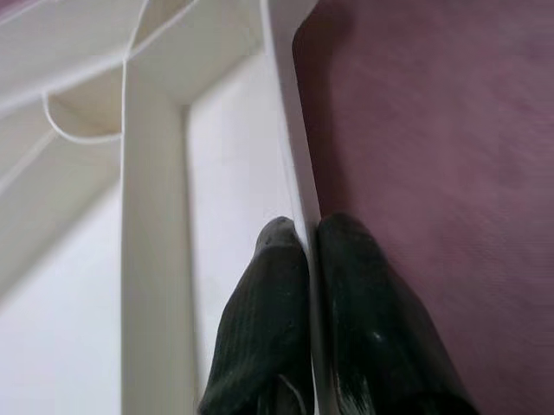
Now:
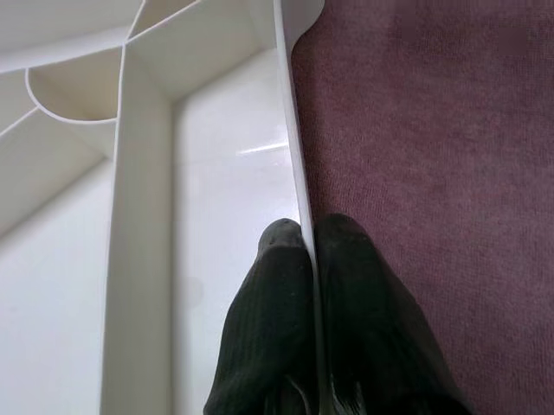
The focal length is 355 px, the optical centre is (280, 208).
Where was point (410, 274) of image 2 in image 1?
[367, 123]
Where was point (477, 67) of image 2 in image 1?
out of view
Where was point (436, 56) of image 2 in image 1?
out of view
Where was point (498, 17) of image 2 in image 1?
out of view
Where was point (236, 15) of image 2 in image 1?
out of view
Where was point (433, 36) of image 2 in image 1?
out of view
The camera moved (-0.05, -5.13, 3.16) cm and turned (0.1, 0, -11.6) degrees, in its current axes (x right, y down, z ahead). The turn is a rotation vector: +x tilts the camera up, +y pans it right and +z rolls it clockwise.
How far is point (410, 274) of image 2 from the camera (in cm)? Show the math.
Same point in image 1: (367, 123)
Lens distortion: small
Without the rotation = (367, 123) rotated by (-0.1, 0, 11.6) degrees = (382, 143)
Shift in y = 143 - 274 = -131 px
Pixels from centre = 143 - 208 = -65 px
Depth = (focal length × move down - pixels from centre × move ahead) / shift = (355 × (-5.13) - (-65) × 3.16) / (-131) = (-1821.15 - (-205.4)) / (-131) = -1615.75 / (-131) = 12.3 cm
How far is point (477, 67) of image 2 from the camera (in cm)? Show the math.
Same point in image 1: out of view, so can't triangulate
Depth ≈ 14.1 cm
